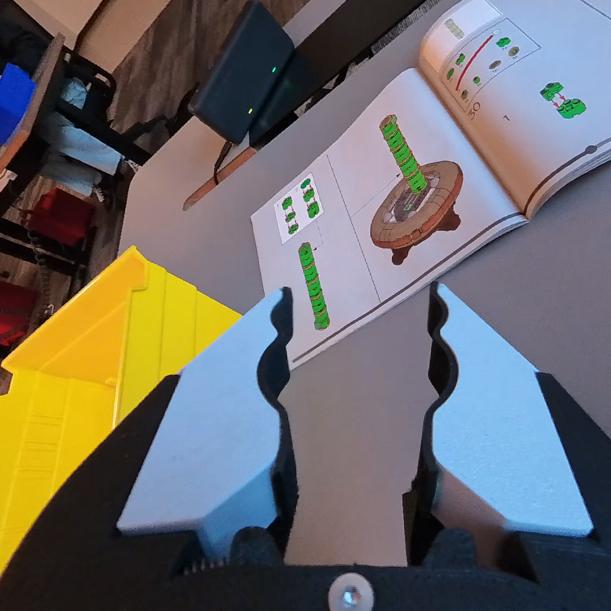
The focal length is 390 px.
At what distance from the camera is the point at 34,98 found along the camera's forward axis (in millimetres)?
1893

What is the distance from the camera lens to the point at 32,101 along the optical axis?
189.0 centimetres

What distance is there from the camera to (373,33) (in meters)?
0.37

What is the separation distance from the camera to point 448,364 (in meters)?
0.09

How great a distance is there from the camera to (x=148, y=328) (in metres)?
0.26

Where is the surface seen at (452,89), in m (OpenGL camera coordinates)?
(0.101, 0.143, -0.258)

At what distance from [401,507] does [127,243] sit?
0.53m

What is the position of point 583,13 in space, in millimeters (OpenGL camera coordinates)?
(164, 170, -216)

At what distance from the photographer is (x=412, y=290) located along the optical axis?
23.9 centimetres

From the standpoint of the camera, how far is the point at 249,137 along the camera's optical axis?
1.509ft

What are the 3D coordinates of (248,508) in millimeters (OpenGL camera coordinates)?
(-9, -35, -68)

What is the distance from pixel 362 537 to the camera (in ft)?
0.68

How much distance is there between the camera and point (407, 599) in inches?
1.83
